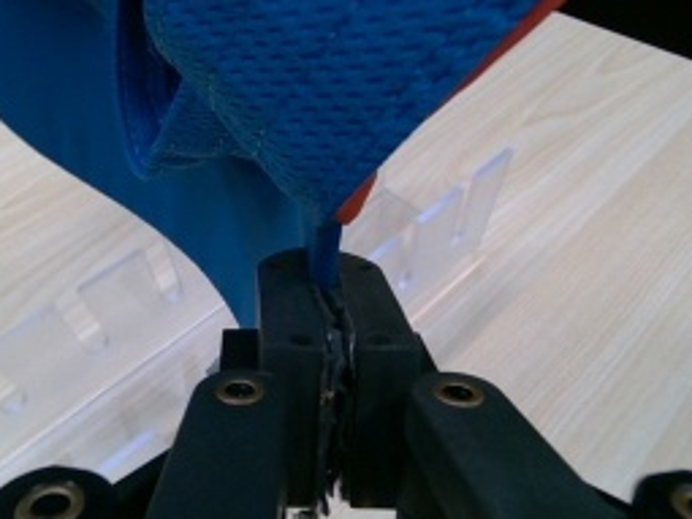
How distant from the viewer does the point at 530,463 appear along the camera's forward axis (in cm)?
6.4

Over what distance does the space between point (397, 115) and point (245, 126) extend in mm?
21

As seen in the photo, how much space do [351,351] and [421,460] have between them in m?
0.018

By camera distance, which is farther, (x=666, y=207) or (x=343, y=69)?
(x=666, y=207)

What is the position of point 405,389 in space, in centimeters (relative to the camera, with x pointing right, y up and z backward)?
(0.8, -1.8, -8.3)

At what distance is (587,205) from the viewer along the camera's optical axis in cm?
35.1

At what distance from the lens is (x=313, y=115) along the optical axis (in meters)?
0.078

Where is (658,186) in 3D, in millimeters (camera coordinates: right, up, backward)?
(177, 42, -366)

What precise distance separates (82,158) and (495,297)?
210 mm

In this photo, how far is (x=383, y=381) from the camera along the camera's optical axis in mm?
82

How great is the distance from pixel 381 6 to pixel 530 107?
0.368 m

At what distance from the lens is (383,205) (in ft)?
1.117

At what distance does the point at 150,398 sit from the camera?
25.0 cm

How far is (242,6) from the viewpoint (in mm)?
73

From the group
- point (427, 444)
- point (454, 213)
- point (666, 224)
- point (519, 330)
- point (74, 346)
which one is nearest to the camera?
point (427, 444)

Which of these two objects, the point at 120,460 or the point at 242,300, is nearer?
the point at 242,300

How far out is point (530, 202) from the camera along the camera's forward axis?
350 mm

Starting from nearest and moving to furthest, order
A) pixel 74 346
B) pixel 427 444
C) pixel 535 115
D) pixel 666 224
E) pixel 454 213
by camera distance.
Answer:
pixel 427 444 < pixel 74 346 < pixel 454 213 < pixel 666 224 < pixel 535 115

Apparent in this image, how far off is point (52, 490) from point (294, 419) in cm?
3.4

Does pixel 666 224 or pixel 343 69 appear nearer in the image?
pixel 343 69

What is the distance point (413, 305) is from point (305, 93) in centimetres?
22.6

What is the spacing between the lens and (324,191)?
0.083 metres

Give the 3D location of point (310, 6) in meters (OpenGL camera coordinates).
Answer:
(-0.004, 0.030, -0.072)
